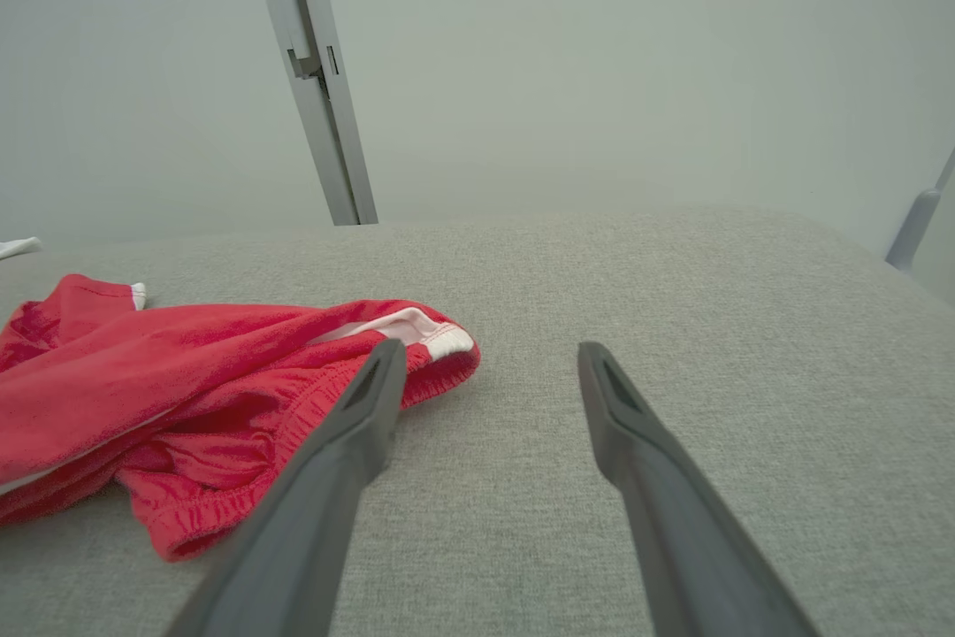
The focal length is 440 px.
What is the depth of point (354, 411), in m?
0.08
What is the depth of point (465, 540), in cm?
17.0
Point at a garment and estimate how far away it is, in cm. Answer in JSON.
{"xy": [167, 399], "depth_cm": 16.3}
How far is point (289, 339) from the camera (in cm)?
18.8
